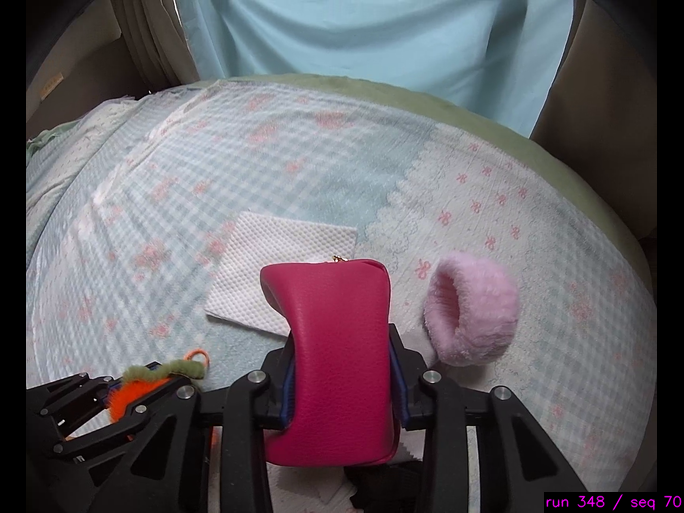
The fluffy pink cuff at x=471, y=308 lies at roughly 0.116 metres from the camera.
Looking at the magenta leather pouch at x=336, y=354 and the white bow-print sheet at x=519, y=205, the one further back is the white bow-print sheet.
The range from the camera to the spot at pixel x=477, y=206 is 0.204 metres.
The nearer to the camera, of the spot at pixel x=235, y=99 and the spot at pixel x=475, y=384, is the spot at pixel x=475, y=384.
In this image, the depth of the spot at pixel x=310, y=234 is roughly 0.199 metres.
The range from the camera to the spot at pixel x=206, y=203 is 0.228 metres.
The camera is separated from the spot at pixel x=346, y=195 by 0.217 metres.
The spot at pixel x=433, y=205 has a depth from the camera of 0.207 metres.
